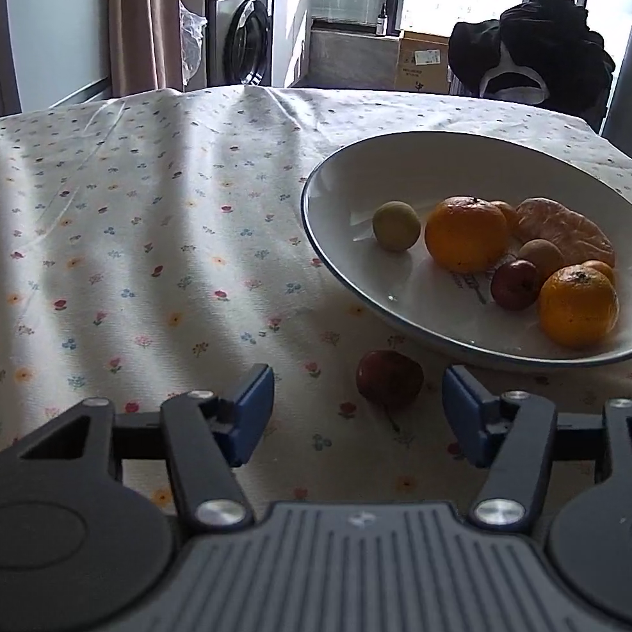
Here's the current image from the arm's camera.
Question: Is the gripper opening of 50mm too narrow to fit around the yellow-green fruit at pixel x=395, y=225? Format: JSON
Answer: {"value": false}

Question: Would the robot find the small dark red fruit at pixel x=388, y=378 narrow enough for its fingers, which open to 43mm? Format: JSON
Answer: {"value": true}

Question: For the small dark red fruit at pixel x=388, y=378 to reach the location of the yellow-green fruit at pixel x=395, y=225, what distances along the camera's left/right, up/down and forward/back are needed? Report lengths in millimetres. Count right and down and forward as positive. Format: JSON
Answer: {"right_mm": 8, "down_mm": -62, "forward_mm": 76}

